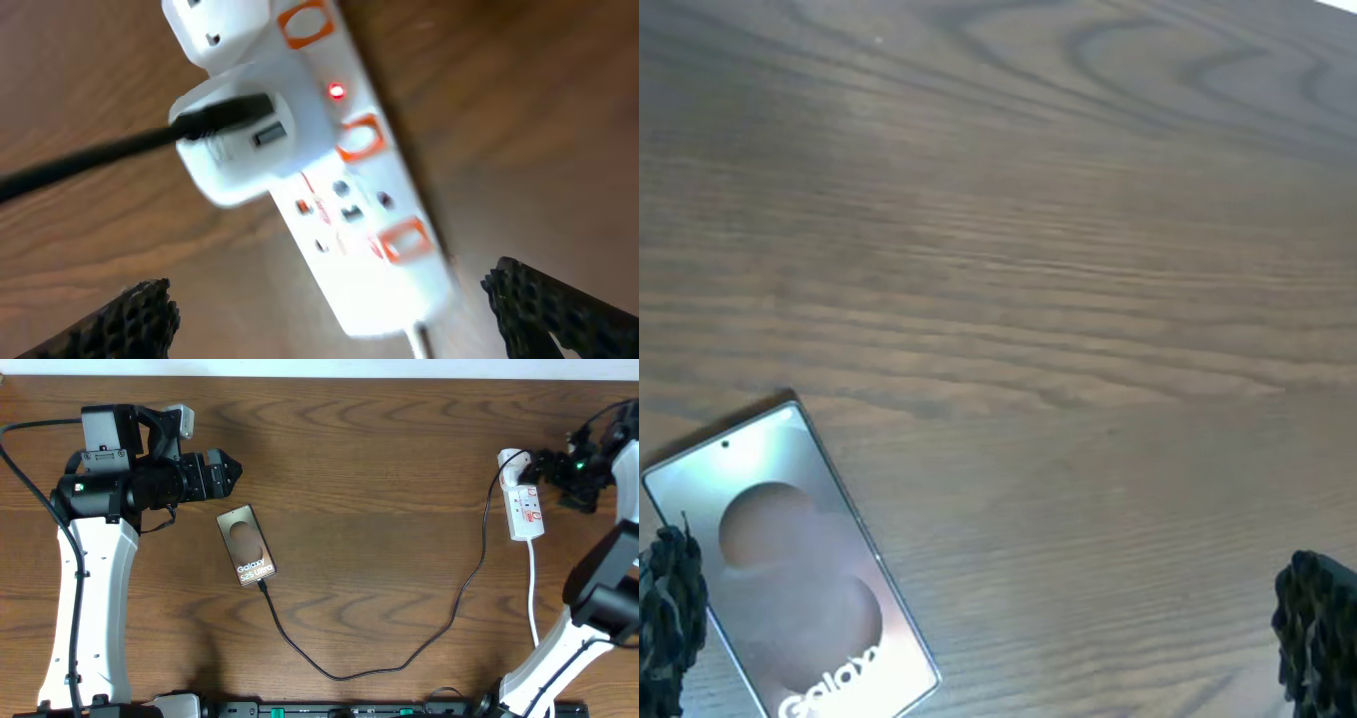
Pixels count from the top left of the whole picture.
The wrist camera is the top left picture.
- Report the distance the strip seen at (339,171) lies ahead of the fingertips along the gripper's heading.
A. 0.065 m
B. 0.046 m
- A
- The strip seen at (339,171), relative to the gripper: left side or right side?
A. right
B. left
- A
